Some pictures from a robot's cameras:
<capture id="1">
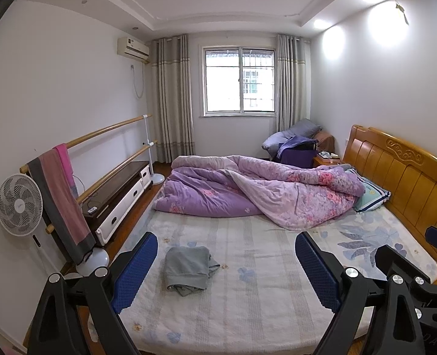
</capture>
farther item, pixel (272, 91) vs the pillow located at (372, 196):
pixel (272, 91)
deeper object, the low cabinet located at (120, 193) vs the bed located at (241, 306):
low cabinet
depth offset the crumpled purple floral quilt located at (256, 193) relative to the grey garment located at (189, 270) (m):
0.5
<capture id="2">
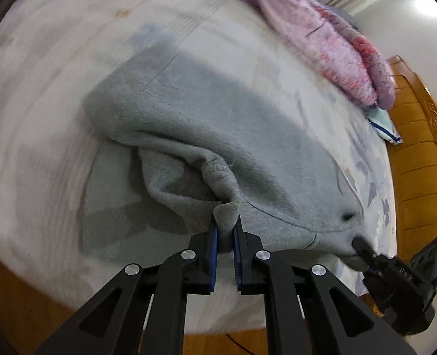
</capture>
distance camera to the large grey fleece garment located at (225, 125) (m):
0.2
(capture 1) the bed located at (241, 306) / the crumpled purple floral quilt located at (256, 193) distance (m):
0.8
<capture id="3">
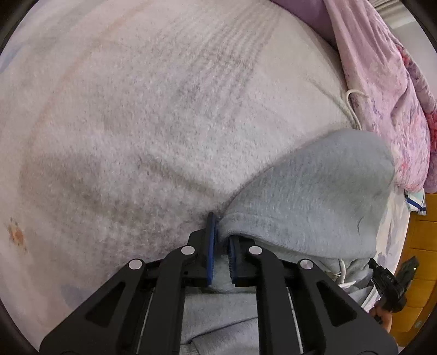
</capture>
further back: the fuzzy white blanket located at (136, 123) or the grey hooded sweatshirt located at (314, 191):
grey hooded sweatshirt
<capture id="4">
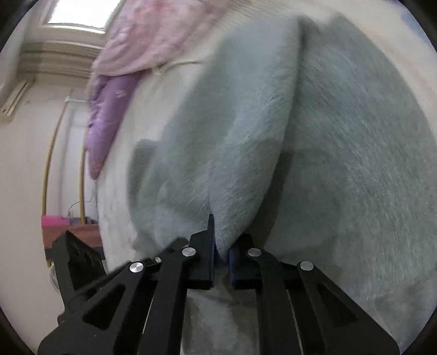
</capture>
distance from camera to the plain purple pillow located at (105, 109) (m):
0.5
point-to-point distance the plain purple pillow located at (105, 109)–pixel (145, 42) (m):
0.3
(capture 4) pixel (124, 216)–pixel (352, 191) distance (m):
0.5
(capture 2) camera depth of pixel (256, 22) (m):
0.4
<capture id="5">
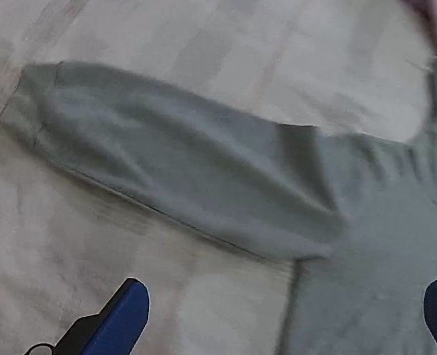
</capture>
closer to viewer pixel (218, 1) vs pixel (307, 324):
pixel (307, 324)
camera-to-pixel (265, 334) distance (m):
0.4
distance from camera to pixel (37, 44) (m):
0.4
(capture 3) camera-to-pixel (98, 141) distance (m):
0.1
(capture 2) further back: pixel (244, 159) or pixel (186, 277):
pixel (244, 159)
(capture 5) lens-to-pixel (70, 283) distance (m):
0.4
